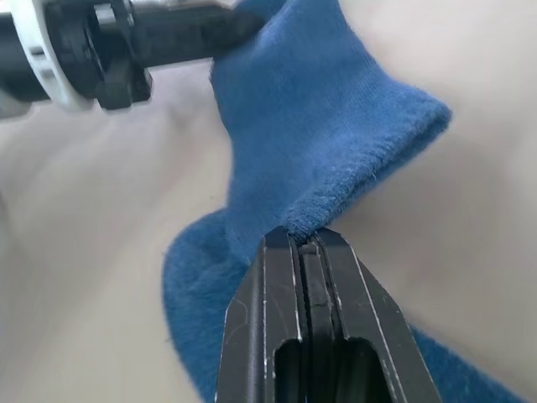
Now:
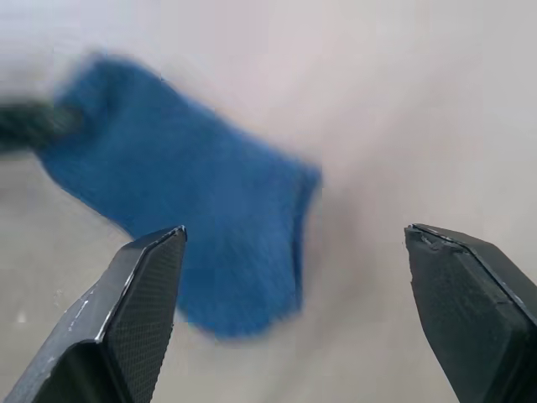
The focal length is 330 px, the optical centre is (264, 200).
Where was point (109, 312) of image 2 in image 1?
on the gripper
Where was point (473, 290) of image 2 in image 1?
on the gripper
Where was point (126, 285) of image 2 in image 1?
on the gripper
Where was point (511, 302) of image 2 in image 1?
on the gripper
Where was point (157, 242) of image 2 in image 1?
on the gripper
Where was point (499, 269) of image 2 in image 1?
on the gripper
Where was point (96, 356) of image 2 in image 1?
on the gripper
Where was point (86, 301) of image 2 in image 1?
on the gripper
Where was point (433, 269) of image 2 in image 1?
on the gripper
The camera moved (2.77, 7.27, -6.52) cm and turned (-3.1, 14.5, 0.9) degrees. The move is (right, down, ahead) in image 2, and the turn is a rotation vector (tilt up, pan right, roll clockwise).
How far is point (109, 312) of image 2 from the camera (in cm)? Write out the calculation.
In image 1: it moves with the camera, so can't triangulate
Estimated depth: about 5.9 cm
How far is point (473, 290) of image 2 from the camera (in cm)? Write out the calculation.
In image 1: it moves with the camera, so can't triangulate
Estimated depth: about 6.6 cm
